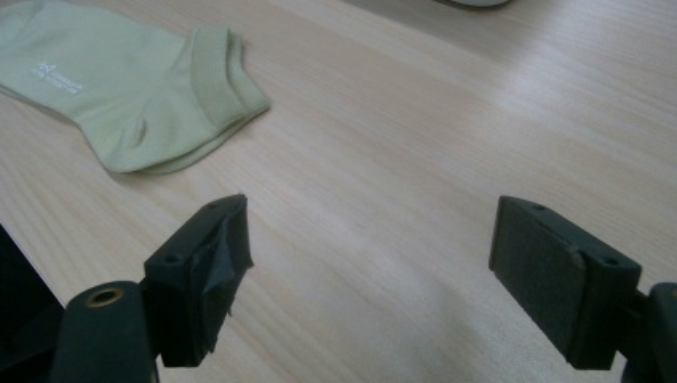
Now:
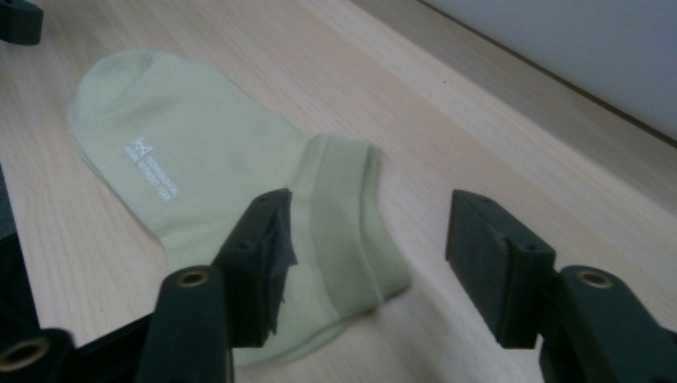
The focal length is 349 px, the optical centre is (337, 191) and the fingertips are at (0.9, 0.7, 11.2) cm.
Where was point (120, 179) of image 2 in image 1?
[31, 89]
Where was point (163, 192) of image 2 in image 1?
[70, 89]
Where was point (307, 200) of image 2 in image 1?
[188, 72]
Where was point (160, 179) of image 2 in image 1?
[66, 83]
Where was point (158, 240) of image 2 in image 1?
[72, 121]
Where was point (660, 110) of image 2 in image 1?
out of view
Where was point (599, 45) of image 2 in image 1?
out of view
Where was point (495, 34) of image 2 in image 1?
out of view
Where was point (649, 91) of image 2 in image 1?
out of view
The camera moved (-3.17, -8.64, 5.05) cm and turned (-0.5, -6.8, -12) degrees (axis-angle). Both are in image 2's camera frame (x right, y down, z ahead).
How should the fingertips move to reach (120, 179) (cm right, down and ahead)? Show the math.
In image 1: (31, 89)
Lens distortion: small
With the camera's turn undone = (31, 89) rotated by (0.5, 6.8, 12) degrees = (121, 42)
Parallax in y = 42 - 179 = -137 px
Pixels from centre = 42 - 191 = -149 px
Depth = (focal length * move down - pixels from centre * move ahead) / parallax = (349 * (-8.64) - (-149) * 5.05) / (-137) = (-3015.36 - (-752.45)) / (-137) = -2262.91 / (-137) = 16.5 cm
Right of the camera: about -10.4 cm
Down from the camera: about -0.6 cm
From the fingertips = (right, down, depth) - fingertips = (-10.4, -0.6, 16.5) - (0.9, 0.7, 11.2) = (-11.3, -1.3, 5.3) cm
Between the fingers? no
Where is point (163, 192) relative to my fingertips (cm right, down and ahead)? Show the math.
In image 1: (70, 89)
Lens distortion: small
With the camera's turn undone = (70, 89) rotated by (0.5, 6.8, 12) degrees = (154, 48)
Parallax in y = 48 - 192 = -144 px
Pixels from centre = 48 - 191 = -143 px
Depth = (focal length * move down - pixels from centre * move ahead) / parallax = (349 * (-8.64) - (-143) * 5.05) / (-144) = (-3015.36 - (-722.15)) / (-144) = -2293.21 / (-144) = 15.9 cm
Right of the camera = (x - centre x) * depth / focal length = (163 - 337) * 15.9 / 349 = -7.9 cm
Down from the camera = (y - centre y) * depth / focal length = (192 - 191) * 15.9 / 349 = 0.0 cm
From the fingertips = (right, down, depth) - fingertips = (-7.9, 0.0, 15.9) - (0.9, 0.7, 11.2) = (-8.8, -0.7, 4.7) cm
Between the fingers? no
